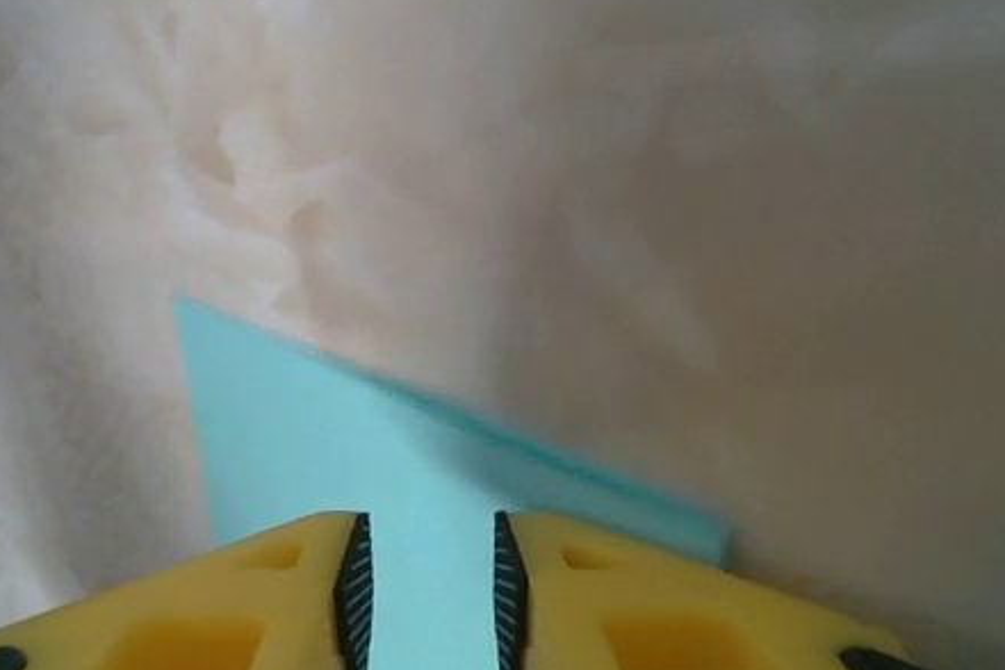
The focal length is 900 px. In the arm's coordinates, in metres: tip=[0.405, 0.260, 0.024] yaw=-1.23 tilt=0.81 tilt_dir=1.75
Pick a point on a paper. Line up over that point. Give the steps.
Paper: at (347, 436)
Spot straight below the gripper: (503, 507)
Gap right in the image ≈ -0.026 m
Gap up in the image ≈ -0.002 m
Image right, in the arm's axes = (cos(yaw), sin(yaw)) = (cos(-1.23), sin(-1.23)) = (0.334, -0.942)
Image up, in the arm's axes = (-sin(yaw), cos(yaw)) = (0.942, 0.334)
Move = gap right * image right + gap up * image up = -0.026 * (0.334, -0.942) + (-0.002) * (0.942, 0.334) = (-0.011, 0.024) m
New position = tip + move = (0.405, 0.260) + (-0.011, 0.024) = (0.394, 0.284) m
Length of the move = sqrt((-0.011)^2 + 0.024^2) = 0.026 m
Lined up to begin with (within 0.02 m)? 0.026 >= 0.02, so no
